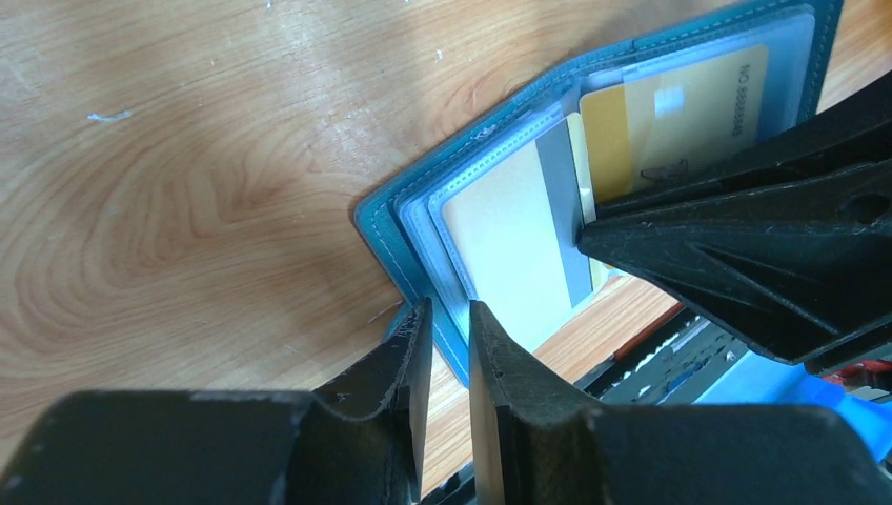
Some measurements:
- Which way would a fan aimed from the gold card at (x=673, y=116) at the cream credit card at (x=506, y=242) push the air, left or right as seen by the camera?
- Left.
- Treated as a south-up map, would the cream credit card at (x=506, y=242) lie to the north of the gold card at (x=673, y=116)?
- Yes.
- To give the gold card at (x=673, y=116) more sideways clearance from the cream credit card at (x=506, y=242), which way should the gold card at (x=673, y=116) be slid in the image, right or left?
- Right.
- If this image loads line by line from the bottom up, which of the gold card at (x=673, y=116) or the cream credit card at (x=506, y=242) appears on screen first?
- The cream credit card.
